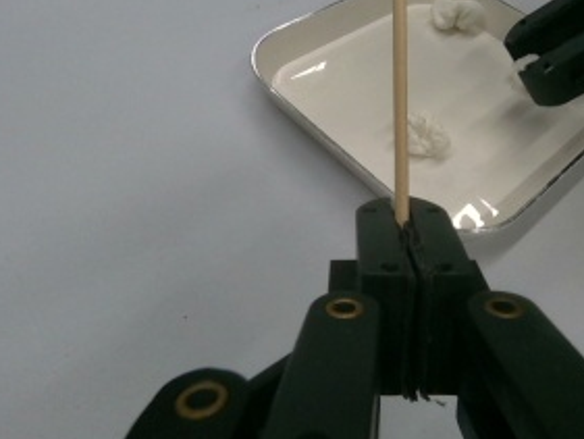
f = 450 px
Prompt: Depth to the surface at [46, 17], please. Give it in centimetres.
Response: 27.0 cm.

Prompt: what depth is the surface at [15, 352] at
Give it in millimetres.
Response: 163 mm.

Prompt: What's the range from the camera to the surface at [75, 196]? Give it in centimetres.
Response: 19.9 cm.

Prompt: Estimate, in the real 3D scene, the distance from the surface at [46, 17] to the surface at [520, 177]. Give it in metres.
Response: 0.269 m.

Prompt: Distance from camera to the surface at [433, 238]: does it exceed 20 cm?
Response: No.

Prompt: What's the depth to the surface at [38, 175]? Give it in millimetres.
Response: 206 mm.

